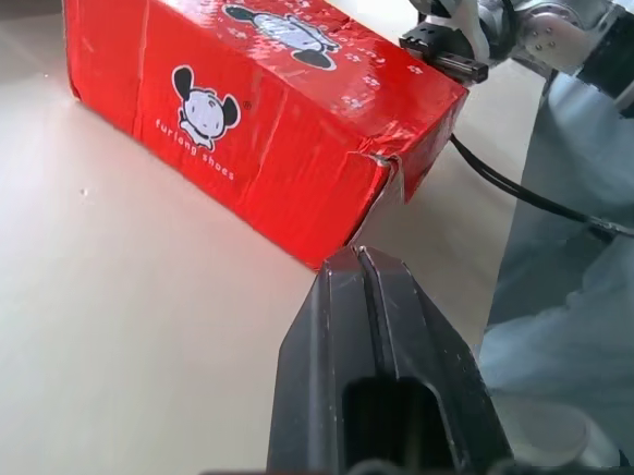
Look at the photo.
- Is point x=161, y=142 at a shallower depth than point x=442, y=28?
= Yes
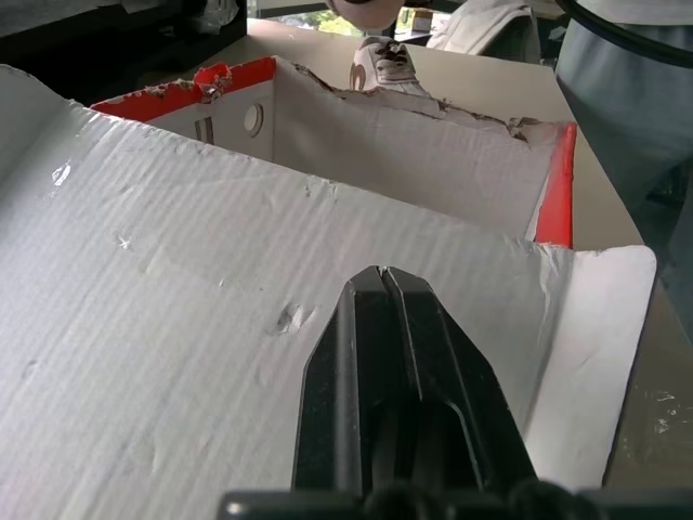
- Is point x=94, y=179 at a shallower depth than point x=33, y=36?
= Yes
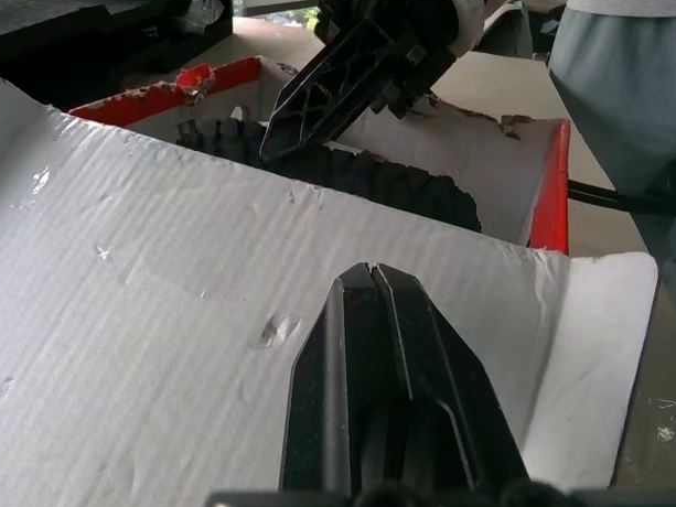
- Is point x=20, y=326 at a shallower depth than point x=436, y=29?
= Yes
